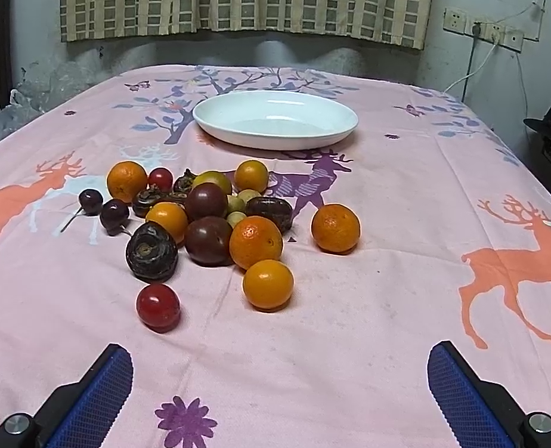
Question: I need to know which of the spot at column 364, row 68 and the spot at column 259, row 209 is farther from the camera.
Answer: the spot at column 364, row 68

Question: Compute the depth of the spot at column 78, row 47 in camera coordinates. No need to be exact.
Answer: 132 centimeters

Question: Has the spot at column 489, row 327 got more than 10 centimeters of space between it and the camera? Reply YES or NO.
Answer: YES

Question: Compute the depth of the spot at column 507, row 82 in camera coordinates. No need to be exact.
Answer: 116 centimeters

